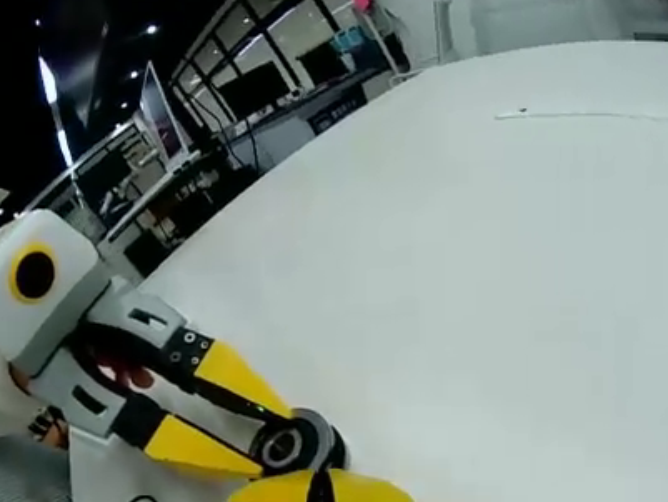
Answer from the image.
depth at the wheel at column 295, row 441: 0.12 m.
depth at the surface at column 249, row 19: 3.74 m.
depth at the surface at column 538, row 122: 0.31 m.
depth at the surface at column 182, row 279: 0.43 m.
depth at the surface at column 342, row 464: 0.12 m.
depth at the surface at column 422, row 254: 0.22 m.
